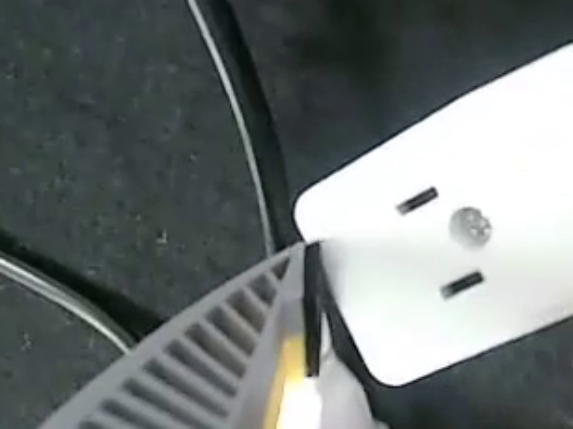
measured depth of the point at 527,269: 12.0 cm
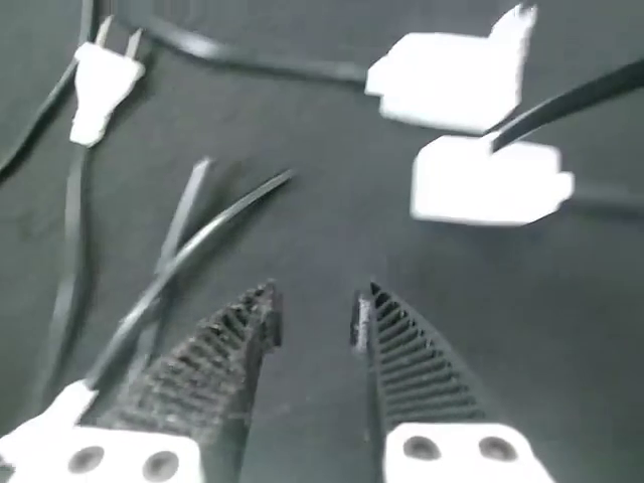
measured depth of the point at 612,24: 20.4 cm
